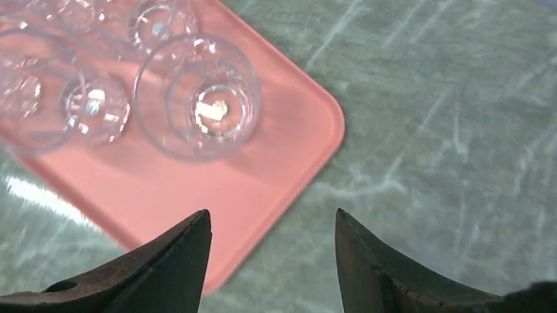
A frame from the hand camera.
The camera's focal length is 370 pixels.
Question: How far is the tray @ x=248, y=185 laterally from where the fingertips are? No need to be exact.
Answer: Around 28mm left.

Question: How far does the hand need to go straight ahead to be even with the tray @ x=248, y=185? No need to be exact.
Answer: About 123mm.

